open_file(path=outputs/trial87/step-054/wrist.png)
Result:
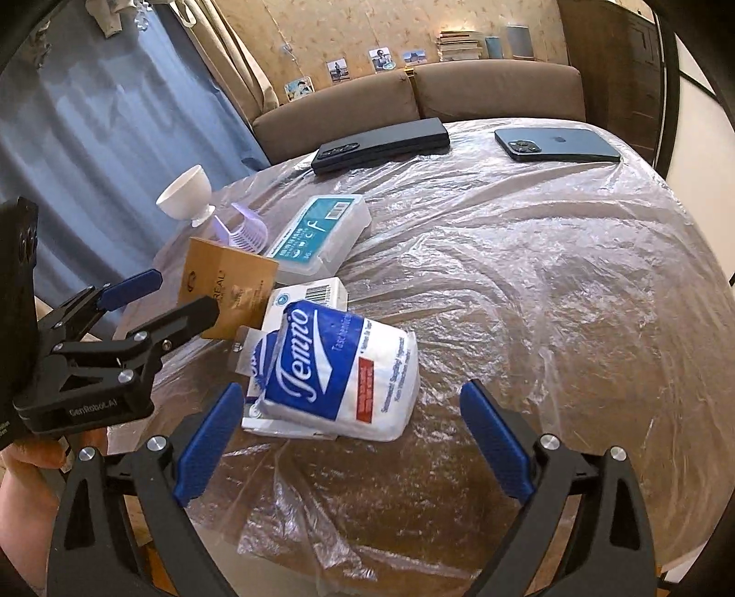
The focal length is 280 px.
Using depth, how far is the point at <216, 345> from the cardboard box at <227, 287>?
0.067 m
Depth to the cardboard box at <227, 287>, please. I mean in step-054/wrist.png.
0.163 m
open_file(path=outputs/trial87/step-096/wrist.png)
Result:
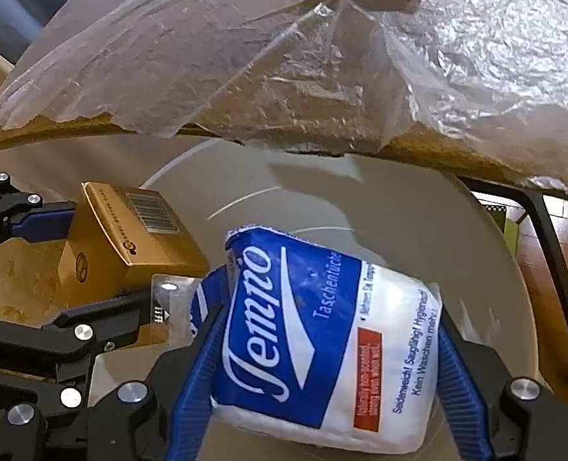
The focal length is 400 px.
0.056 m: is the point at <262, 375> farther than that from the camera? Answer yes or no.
yes
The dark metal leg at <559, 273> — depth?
0.669 m
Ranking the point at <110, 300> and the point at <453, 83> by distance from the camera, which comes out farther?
the point at <110, 300>
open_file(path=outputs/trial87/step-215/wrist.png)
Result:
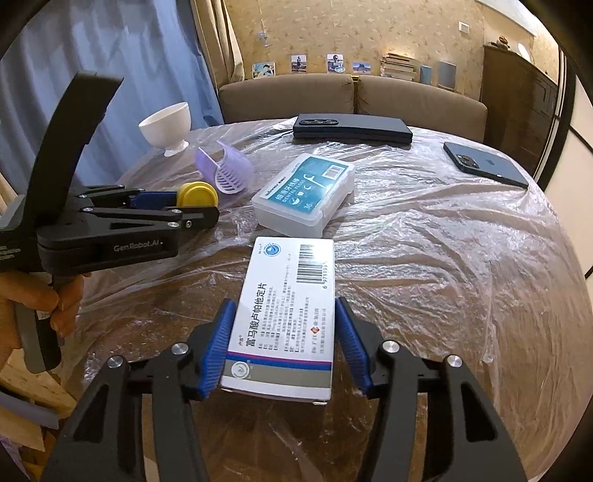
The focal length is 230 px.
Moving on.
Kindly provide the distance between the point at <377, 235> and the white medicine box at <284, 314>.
0.096 m
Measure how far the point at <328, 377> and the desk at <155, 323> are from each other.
0.121 m
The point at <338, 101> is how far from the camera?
1.227 m
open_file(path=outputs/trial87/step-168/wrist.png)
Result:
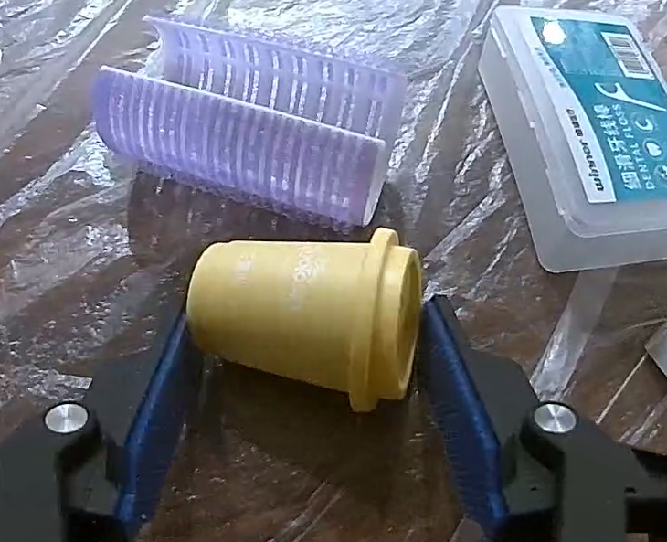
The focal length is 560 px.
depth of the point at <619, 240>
0.129 m
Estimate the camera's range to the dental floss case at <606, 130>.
0.134 m
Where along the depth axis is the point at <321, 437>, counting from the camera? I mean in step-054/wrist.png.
0.137 m
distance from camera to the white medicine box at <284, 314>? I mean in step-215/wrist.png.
0.109 m
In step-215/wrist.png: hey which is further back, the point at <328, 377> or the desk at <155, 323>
the desk at <155, 323>
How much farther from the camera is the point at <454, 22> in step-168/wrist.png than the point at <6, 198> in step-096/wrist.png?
0.027 m
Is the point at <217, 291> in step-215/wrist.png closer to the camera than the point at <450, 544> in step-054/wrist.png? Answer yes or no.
no
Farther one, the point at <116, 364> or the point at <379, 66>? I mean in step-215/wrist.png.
the point at <379, 66>
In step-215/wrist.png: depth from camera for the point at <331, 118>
0.272 m
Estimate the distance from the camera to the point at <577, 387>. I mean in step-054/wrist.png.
0.103 m
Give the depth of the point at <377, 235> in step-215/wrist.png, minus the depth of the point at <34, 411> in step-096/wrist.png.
0.093 m
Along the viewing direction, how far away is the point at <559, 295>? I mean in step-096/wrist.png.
0.695 m
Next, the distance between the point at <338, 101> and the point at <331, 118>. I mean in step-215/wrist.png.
1.265 m
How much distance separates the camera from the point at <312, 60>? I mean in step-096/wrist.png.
0.132 m
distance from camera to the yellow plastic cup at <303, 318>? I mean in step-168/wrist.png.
0.101 m
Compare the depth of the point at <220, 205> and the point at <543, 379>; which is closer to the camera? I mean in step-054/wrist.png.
the point at <543, 379>
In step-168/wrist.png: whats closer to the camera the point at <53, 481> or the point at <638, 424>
the point at <53, 481>
